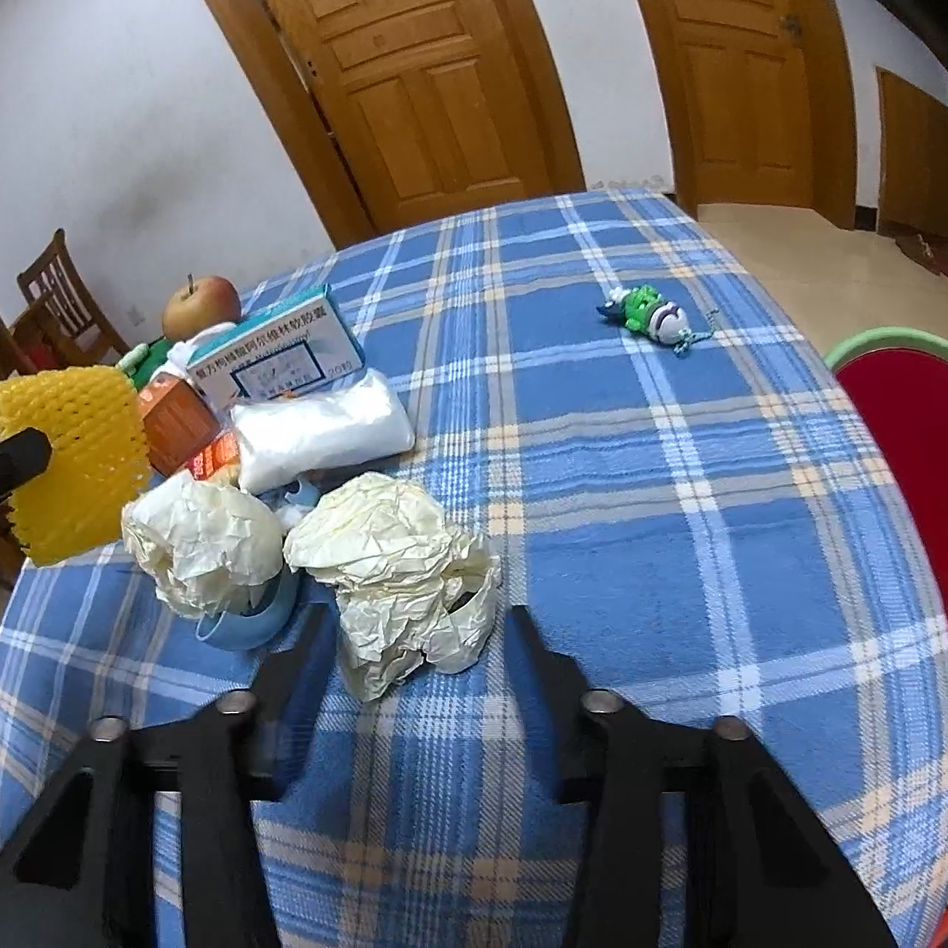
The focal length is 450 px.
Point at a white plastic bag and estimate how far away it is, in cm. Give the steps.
Pixel: (359, 423)
Endpoints: (239, 451), (403, 406)
Size in pixels = √((403 − 239)² + (451 − 406)²) = 170 px
Physical size ≈ 6.5 cm
Distance = focal length × physical size / size in pixels = 450 × 6.5 / 170 = 17.2 cm
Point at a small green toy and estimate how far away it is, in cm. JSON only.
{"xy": [642, 311], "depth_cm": 17.3}
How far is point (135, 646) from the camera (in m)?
0.171
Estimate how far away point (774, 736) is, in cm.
8.0
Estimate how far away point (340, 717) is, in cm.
12.6
